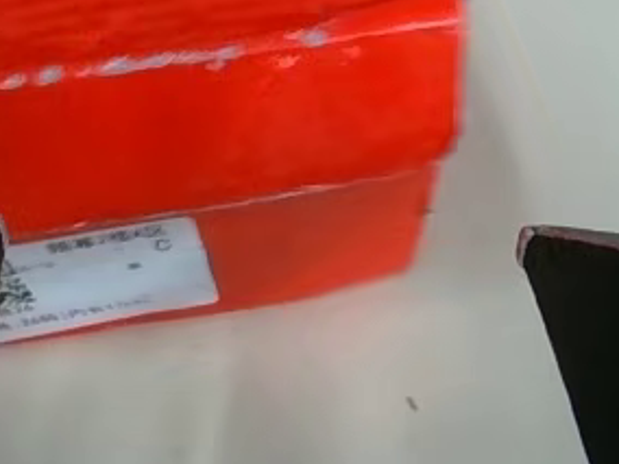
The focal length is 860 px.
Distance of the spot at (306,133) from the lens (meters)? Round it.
0.14 meters, roughly.
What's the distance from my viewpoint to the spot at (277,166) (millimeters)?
Around 143 millimeters.
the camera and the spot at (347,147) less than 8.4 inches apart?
yes
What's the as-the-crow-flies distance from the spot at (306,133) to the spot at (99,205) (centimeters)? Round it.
They're about 4 centimeters apart.
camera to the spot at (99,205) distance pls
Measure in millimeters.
Close to 142 millimeters.
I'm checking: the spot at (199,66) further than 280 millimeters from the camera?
no
